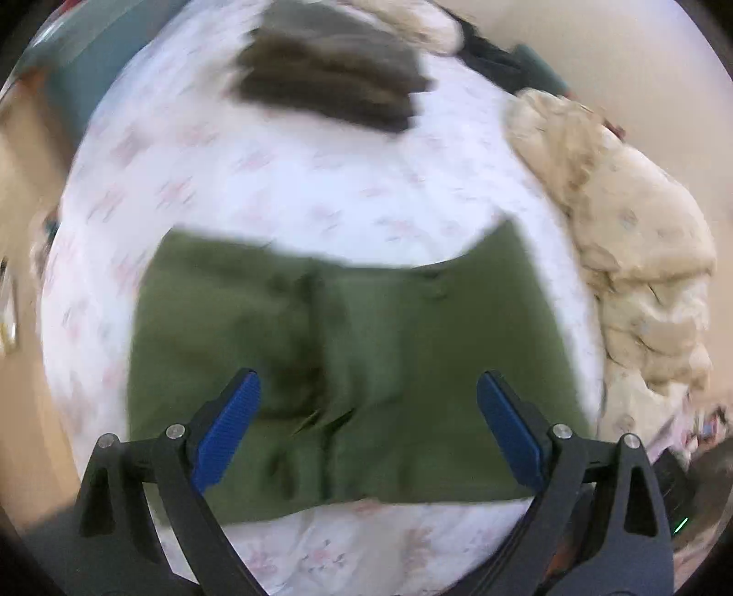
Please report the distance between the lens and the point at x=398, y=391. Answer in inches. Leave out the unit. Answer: 9.5
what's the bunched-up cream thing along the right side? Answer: It looks like a crumpled cream blanket or quilt.
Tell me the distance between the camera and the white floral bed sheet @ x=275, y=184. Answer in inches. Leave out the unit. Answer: 12.4
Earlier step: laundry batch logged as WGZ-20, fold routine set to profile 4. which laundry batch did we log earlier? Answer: WGZ-20
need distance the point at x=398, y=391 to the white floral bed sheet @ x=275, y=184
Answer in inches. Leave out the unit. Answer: 10.7
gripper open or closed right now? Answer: Open
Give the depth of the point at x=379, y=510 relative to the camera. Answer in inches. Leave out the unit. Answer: 9.6
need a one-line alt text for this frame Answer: A wrist camera view of an open gripper over a green garment laid out on a floral bed sheet.
